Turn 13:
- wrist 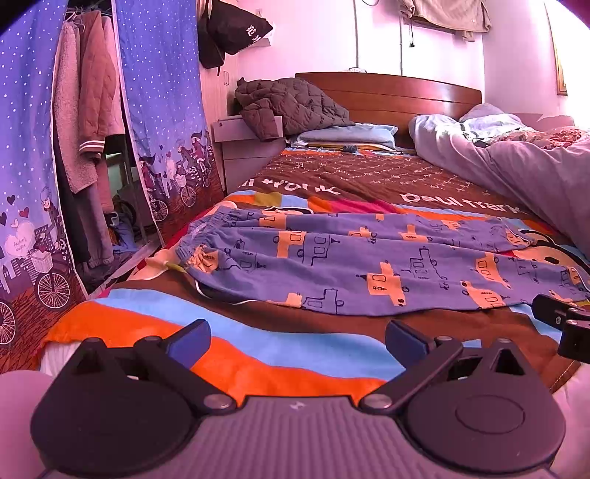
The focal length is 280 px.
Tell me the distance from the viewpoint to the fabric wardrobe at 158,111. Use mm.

Approx. 872 mm

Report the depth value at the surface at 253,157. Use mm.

Approx. 1624 mm

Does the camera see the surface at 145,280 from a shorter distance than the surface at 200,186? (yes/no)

Yes

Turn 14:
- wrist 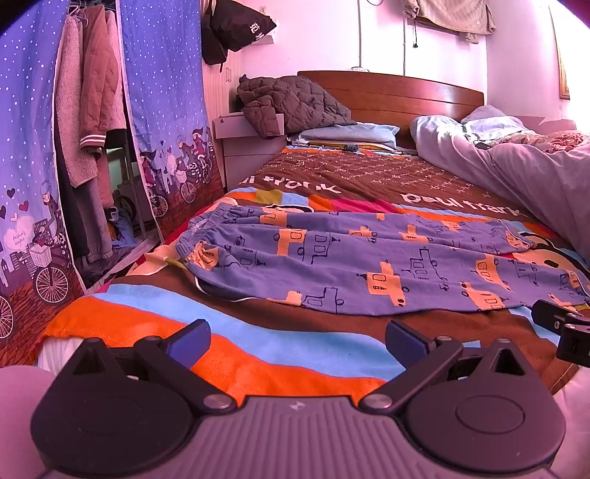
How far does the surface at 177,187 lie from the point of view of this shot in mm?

Approx. 1024 mm

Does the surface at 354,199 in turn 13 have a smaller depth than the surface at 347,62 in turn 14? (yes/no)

Yes

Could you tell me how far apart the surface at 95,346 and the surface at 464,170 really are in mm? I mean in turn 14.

Approx. 1188 mm

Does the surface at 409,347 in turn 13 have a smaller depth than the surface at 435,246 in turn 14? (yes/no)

Yes

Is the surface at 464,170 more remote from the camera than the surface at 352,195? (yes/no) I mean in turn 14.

Yes

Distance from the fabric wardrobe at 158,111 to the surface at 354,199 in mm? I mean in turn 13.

Approx. 840 mm

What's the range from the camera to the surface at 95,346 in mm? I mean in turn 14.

Approx. 70 mm

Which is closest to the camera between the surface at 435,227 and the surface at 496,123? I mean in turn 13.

The surface at 435,227

